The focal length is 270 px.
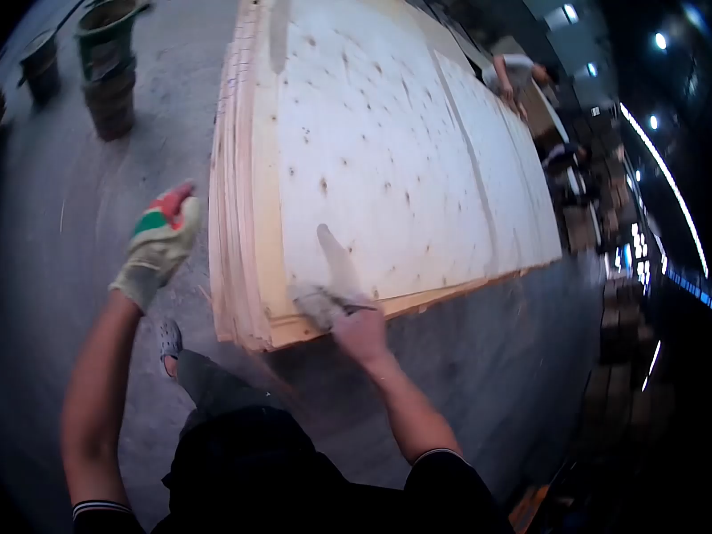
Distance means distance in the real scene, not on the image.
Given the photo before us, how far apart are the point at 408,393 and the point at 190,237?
15.10 inches

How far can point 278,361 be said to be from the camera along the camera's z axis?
125.4 cm

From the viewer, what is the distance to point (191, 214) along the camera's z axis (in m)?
0.326

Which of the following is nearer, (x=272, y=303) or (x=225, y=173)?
(x=272, y=303)

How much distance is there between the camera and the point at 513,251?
110.3cm

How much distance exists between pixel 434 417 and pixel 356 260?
34.6cm

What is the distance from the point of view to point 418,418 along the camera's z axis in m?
0.350

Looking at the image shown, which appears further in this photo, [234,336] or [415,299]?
[234,336]

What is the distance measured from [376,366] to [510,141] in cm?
169.0

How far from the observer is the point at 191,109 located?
3.875 ft

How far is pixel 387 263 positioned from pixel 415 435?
1.258ft

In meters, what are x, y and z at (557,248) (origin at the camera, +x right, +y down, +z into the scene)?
(1.592, -0.150, 1.732)

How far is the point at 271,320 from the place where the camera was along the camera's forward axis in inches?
17.89

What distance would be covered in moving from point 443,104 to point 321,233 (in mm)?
843

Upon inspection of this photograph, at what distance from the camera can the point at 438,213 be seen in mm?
776

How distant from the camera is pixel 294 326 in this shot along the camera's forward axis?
47.9cm

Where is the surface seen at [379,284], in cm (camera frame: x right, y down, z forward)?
(5.3, 4.0, 60.3)

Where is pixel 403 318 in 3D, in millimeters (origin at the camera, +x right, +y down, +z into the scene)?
(322, 346, 1796)

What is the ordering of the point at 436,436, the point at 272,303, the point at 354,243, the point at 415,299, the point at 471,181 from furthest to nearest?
the point at 471,181, the point at 415,299, the point at 354,243, the point at 272,303, the point at 436,436

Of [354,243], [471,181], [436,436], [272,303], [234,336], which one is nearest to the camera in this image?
[436,436]

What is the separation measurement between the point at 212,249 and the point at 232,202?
0.211 metres

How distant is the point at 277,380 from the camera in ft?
4.093

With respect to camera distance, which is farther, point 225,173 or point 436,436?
point 225,173
